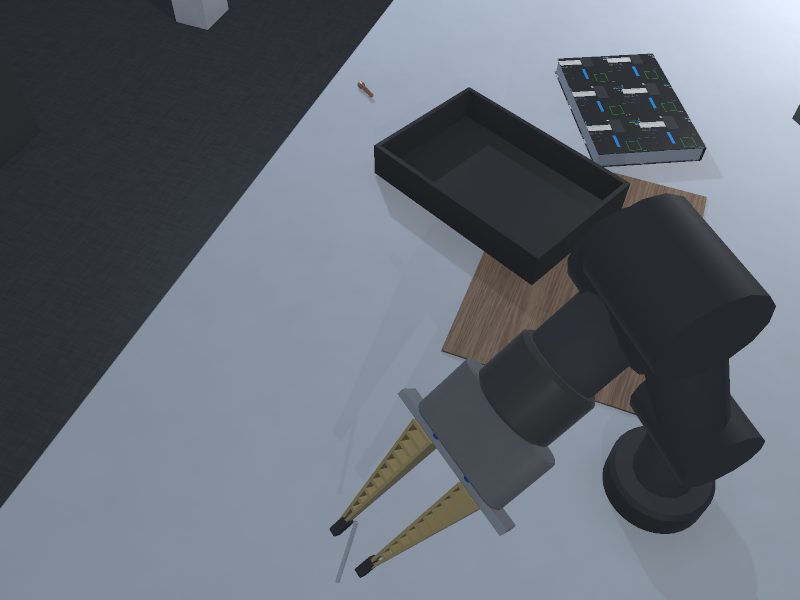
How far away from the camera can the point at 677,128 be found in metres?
0.968

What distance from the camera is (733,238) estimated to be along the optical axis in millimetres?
879

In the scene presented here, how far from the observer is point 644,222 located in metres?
0.397

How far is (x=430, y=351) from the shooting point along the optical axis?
770 millimetres

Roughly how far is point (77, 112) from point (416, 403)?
1.945m

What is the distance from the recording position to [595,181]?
89.7 centimetres

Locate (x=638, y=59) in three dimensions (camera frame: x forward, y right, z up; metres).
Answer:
(1.062, 0.336, 0.339)

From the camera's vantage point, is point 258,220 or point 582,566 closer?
point 582,566

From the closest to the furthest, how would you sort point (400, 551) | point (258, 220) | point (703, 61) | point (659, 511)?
1. point (400, 551)
2. point (659, 511)
3. point (258, 220)
4. point (703, 61)

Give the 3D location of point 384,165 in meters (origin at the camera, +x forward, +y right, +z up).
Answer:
(0.907, -0.019, 0.162)

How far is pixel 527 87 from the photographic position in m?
1.053

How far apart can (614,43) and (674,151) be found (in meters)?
0.265

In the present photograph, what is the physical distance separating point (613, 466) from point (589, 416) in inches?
3.02

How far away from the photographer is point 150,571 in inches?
24.65

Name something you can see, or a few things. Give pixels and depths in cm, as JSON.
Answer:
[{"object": "book", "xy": [628, 111], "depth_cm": 98.8}]

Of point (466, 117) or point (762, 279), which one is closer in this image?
point (762, 279)

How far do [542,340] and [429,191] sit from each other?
44.1cm

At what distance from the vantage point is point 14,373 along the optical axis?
1579mm
